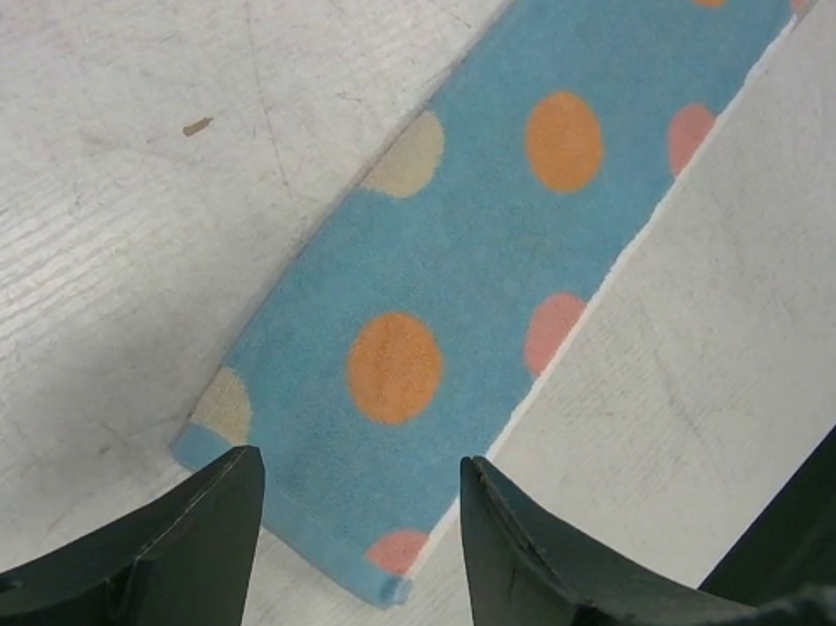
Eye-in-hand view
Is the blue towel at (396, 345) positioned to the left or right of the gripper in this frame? right
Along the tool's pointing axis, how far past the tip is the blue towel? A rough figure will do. 4 inches
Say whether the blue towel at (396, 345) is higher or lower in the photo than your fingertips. higher
